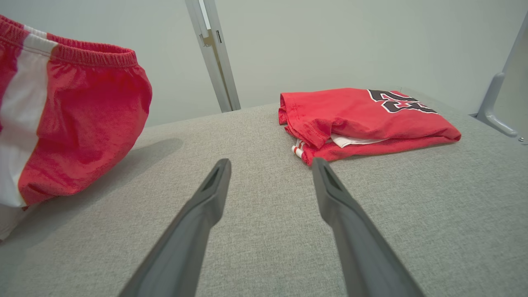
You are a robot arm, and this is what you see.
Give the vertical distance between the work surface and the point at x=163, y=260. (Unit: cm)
12.8 centimetres.
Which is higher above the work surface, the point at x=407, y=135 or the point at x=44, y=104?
The point at x=44, y=104.
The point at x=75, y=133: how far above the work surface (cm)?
8.3 centimetres.
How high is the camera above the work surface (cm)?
18.4 centimetres.
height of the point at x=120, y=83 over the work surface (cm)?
11.6 centimetres.
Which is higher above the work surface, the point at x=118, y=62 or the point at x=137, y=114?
The point at x=118, y=62.
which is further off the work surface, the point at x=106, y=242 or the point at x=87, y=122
The point at x=87, y=122.
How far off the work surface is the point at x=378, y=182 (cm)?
0.0 centimetres.
